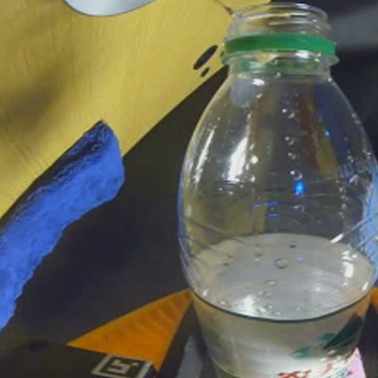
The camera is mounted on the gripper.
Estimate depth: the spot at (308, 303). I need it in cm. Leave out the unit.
8.7
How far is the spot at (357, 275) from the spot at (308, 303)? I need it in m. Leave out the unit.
0.017
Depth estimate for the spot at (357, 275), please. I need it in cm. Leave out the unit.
8.7
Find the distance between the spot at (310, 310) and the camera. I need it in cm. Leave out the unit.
8.8
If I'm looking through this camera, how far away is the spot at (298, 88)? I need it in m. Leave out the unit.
0.089
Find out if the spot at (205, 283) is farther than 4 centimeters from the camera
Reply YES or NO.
YES.
